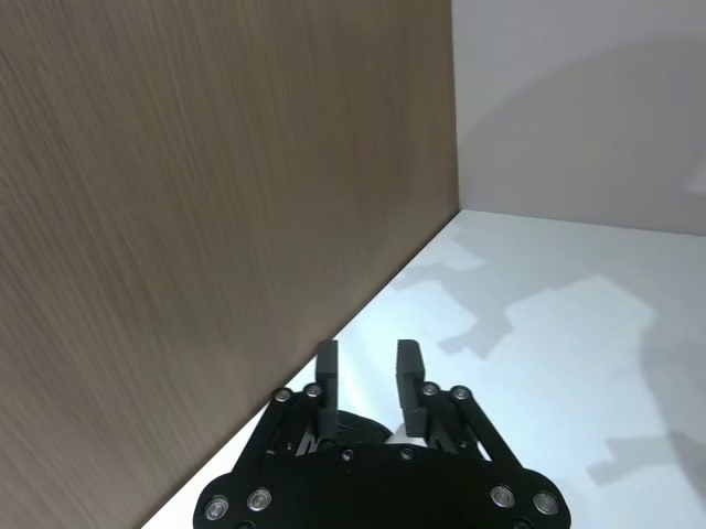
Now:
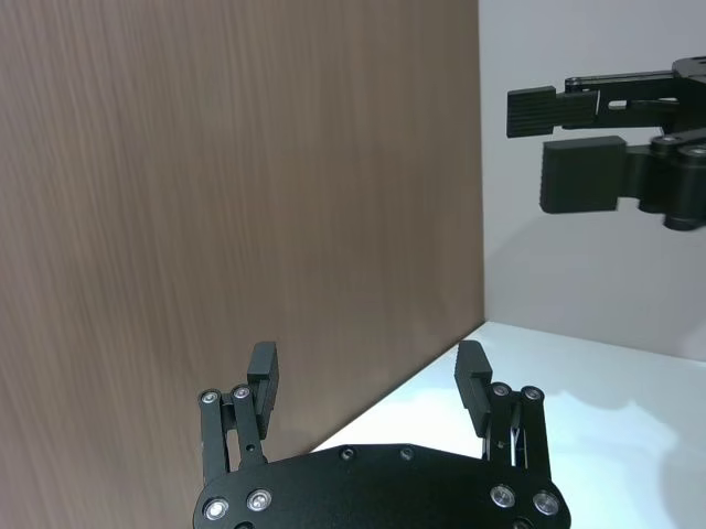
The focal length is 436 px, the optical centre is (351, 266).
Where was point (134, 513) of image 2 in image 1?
[130, 467]
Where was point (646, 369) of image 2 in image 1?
[621, 246]
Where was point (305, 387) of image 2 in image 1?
[285, 310]
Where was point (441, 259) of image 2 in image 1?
[413, 151]
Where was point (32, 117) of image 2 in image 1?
out of view
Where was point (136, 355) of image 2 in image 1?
[91, 316]
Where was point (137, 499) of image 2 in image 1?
[130, 454]
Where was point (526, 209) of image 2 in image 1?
[501, 85]
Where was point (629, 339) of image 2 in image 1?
[604, 216]
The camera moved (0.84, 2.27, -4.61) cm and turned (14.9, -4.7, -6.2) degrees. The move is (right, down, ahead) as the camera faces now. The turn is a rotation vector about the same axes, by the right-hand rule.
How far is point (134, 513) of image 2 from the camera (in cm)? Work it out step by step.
Same point in image 1: (130, 467)
Lens distortion: small
Without the rotation = (130, 467) rotated by (-14.9, 4.7, 6.2) degrees = (113, 585)
Disparity in y = 585 − 513 = 72 px
Pixels from centre = 585 − 266 = 319 px
Depth = (focal length × move down − pixels from centre × move ahead) ÷ disparity = (436 × 2.27 − 319 × (-4.61)) ÷ 72 = (989.72 − (-1470.59)) ÷ 72 = 2460.31 ÷ 72 = 34.2 cm
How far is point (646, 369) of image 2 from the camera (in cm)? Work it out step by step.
Same point in image 1: (621, 246)
Lens distortion: small
Without the rotation = (621, 246) rotated by (-14.9, 4.7, 6.2) degrees = (677, 397)
Disparity in x = 677 − 646 = 31 px
Pixels from centre = 677 − 351 = 326 px
Depth = (focal length × move right − pixels from centre × move ahead) ÷ disparity = (436 × 0.84 − 326 × (-4.61)) ÷ 31 = (366.24 − (-1502.86)) ÷ 31 = 1869.1 ÷ 31 = 60.3 cm
